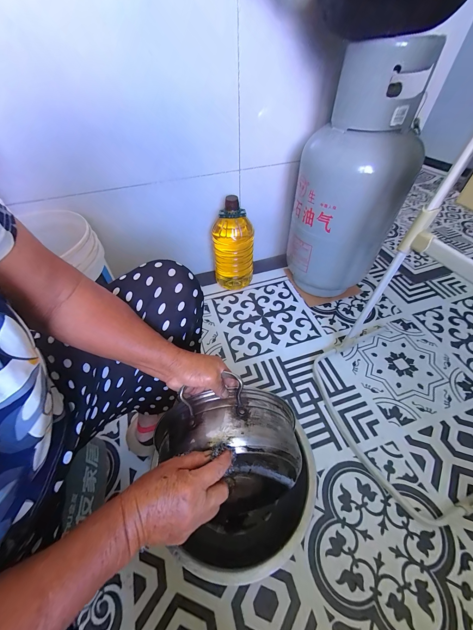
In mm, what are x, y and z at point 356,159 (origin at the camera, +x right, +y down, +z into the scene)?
(307, -397, 607)

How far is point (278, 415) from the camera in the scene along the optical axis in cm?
41.2

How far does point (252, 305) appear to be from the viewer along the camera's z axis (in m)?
0.928

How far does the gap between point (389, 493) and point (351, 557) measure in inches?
6.13

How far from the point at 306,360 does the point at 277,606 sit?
1.752 feet

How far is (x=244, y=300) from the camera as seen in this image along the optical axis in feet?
3.124

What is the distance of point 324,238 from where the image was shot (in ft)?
2.328

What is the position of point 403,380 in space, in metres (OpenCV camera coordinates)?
(0.498, 0.195, 0.710)

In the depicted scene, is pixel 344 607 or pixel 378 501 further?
pixel 378 501

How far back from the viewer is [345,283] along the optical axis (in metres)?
0.821

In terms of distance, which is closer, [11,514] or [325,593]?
[11,514]

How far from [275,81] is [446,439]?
1093mm

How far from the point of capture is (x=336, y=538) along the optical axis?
1.649 feet

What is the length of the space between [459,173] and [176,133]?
68.0 centimetres

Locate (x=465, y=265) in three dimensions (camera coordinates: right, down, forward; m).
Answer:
(0.379, -0.082, 0.395)

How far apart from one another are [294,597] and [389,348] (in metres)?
0.665

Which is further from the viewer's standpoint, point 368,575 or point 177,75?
point 177,75

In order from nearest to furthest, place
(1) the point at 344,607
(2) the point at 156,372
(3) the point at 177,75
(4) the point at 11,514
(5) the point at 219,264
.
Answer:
(4) the point at 11,514 → (2) the point at 156,372 → (1) the point at 344,607 → (3) the point at 177,75 → (5) the point at 219,264

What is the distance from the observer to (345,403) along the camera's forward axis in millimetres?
671

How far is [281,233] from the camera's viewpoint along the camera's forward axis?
1.068m

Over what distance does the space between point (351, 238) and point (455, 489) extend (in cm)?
65.3

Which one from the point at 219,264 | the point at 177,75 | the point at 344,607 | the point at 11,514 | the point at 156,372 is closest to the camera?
the point at 11,514

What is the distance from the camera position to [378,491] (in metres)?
0.547
